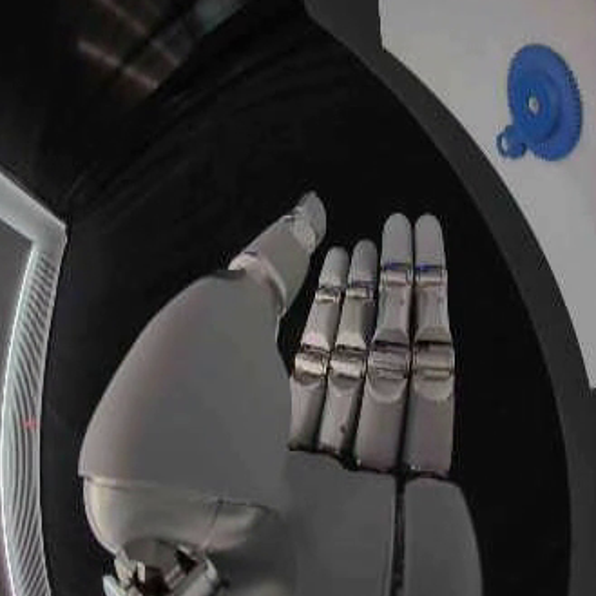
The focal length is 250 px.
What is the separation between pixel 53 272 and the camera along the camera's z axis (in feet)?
3.646

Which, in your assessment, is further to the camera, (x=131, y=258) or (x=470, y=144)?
(x=131, y=258)

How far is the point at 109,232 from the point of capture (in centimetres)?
109.4

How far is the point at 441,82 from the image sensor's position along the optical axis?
0.701 ft

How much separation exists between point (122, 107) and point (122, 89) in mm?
96

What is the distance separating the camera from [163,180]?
1072 mm

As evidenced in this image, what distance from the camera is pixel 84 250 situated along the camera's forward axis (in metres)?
1.133

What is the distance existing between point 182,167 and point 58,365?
3.847 feet

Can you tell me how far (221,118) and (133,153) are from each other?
2.162 feet

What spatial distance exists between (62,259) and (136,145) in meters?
0.837

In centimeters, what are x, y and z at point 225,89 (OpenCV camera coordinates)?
(-36.9, -92.3, 113.5)

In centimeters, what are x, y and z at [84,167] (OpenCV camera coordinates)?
(-130.3, -67.8, 108.1)

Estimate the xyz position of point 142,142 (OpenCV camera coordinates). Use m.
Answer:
(-0.924, -0.780, 1.197)

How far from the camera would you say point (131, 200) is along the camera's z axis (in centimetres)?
110.6

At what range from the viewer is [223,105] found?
1100 mm

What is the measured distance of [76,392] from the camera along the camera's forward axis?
89.8 cm

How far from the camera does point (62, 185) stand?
1.093 metres

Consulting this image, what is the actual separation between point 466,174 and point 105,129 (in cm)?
163.6

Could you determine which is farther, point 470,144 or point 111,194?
point 111,194

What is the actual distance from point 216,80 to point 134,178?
64.0cm
